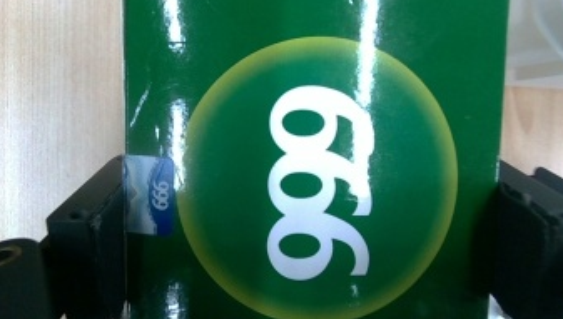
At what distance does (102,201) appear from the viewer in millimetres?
68

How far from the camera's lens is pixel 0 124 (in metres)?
0.203

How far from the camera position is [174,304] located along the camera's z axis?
76mm

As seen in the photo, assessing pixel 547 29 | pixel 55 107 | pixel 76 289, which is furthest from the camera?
pixel 55 107

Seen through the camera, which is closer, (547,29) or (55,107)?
(547,29)

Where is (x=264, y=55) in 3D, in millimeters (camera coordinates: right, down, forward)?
(-3, -20, 71)

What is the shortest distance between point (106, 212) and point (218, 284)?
0.088 ft

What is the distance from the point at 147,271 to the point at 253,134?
36mm

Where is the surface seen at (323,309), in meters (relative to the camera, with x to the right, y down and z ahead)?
(0.009, 0.032, 0.078)

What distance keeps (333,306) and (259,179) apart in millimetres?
31

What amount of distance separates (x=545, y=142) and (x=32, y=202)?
1.095 ft

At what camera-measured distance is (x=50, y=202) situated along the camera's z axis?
0.210m

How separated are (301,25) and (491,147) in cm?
4.7

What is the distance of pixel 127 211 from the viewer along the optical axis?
0.074 m

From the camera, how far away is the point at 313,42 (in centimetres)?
7.1

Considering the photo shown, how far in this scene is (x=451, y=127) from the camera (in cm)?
7.5

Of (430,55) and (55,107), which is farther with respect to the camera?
(55,107)

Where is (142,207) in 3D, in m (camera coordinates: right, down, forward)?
(-0.028, 0.010, 0.074)

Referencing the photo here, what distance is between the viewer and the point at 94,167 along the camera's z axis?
0.696 feet

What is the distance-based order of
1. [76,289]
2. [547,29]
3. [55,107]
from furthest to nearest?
[55,107], [547,29], [76,289]

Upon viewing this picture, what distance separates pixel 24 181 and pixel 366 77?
8.55 inches

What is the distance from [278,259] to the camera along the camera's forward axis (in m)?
0.076
